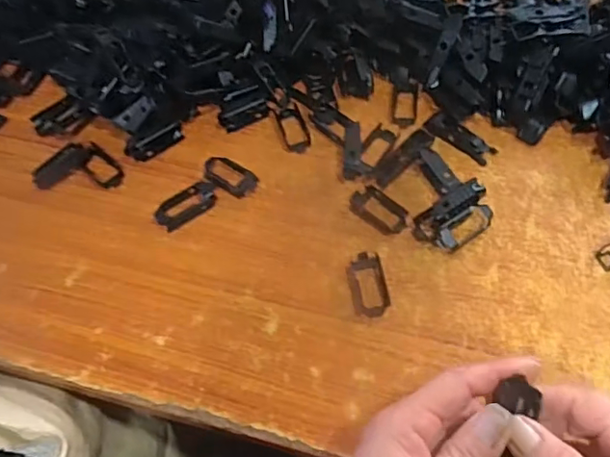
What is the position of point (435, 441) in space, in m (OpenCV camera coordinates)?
(0.065, 0.107, 0.272)

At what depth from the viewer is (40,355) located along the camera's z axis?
1.346 ft

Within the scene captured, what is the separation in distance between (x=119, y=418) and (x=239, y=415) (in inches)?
6.85

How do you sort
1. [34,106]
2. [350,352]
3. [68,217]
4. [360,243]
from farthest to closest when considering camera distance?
1. [34,106]
2. [68,217]
3. [360,243]
4. [350,352]

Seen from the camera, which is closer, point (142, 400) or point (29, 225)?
point (142, 400)

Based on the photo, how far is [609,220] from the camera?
0.401 meters

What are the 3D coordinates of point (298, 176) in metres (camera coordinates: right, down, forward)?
(-0.005, -0.044, 0.467)

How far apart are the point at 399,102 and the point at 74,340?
32.3 centimetres

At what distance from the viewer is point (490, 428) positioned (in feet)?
0.861

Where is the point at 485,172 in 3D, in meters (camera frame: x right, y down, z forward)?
(0.150, -0.047, 0.441)

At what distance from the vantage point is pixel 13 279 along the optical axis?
0.445 meters

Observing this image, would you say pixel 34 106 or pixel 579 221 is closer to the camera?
pixel 579 221

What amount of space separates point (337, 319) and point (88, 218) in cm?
22.3

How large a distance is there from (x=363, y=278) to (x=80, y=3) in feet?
1.275

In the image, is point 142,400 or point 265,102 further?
point 265,102

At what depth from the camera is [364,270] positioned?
16.02 inches

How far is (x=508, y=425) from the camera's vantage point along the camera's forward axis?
264 mm

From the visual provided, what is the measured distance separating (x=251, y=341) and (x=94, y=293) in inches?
5.00

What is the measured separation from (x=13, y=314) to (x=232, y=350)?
0.539 ft

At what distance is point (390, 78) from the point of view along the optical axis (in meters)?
0.509

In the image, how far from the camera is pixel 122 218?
462 mm

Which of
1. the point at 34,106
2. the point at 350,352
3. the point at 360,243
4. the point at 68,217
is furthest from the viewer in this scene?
the point at 34,106

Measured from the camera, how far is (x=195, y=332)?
15.92 inches
